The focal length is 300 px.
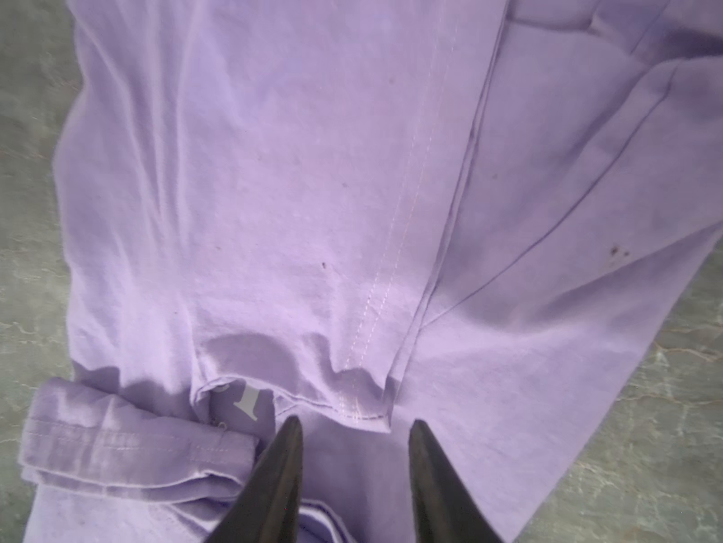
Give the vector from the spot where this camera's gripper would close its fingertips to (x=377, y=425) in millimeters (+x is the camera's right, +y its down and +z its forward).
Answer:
(10, 18, 47)

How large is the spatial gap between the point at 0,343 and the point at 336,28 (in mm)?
316

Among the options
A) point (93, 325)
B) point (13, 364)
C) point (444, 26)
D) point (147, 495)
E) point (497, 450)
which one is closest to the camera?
point (444, 26)

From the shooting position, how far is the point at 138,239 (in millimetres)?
175

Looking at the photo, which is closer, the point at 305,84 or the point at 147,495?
the point at 305,84

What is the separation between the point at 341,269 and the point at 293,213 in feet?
0.116

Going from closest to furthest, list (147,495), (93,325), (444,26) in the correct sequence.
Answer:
1. (444,26)
2. (147,495)
3. (93,325)

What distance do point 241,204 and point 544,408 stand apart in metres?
0.168

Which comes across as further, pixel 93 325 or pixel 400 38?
pixel 93 325

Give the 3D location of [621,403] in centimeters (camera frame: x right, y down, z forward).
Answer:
(10.8, 5.1, 13.2)

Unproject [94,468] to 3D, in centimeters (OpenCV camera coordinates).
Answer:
(-15.4, 10.5, 17.3)

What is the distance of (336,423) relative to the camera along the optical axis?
0.164 metres

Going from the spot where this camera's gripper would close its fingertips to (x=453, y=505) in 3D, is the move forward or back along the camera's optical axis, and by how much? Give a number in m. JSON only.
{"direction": "back", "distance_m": 0.031}

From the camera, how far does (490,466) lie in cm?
14.8

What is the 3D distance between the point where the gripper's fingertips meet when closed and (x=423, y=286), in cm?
6.8

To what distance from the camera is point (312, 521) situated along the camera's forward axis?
167mm

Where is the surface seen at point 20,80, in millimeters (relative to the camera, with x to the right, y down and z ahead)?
(-215, -111, 182)

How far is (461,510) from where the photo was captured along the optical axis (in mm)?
64

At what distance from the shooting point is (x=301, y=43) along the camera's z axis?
136 mm

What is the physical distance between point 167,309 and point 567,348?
20.4cm

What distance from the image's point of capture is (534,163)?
123 millimetres

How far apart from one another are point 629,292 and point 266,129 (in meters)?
0.169

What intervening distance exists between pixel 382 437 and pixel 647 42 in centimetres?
18.7

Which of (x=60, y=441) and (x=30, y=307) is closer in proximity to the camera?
(x=60, y=441)

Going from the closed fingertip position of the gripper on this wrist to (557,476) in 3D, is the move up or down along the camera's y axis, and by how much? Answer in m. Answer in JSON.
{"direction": "down", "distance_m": 0.037}

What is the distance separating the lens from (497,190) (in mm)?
128

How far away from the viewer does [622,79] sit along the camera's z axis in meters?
0.113
